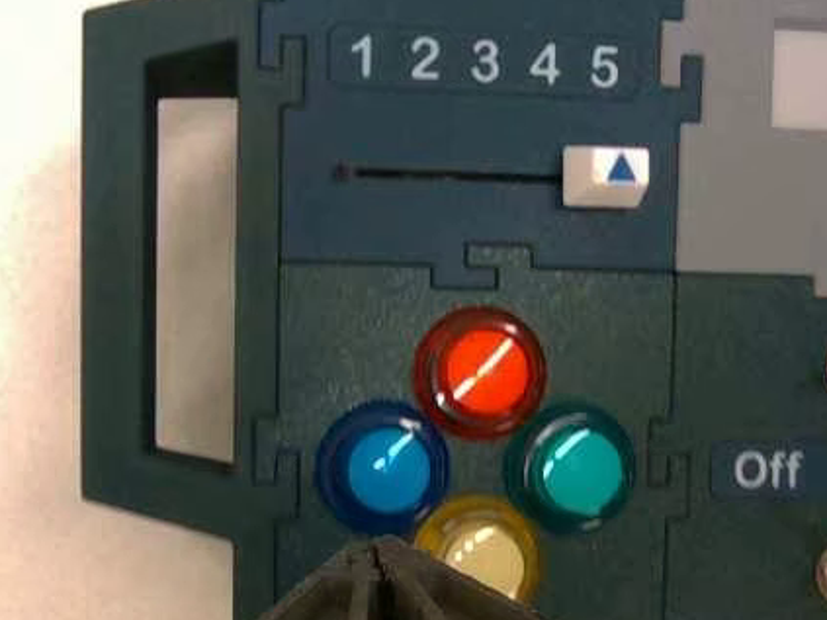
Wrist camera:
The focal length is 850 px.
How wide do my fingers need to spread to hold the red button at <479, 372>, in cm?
roughly 3 centimetres
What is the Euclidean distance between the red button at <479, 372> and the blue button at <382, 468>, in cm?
Straight line: 3 centimetres.
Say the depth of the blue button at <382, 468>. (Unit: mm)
Roughly 200 millimetres from the viewpoint.
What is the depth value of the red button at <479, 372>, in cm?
20 centimetres, roughly.
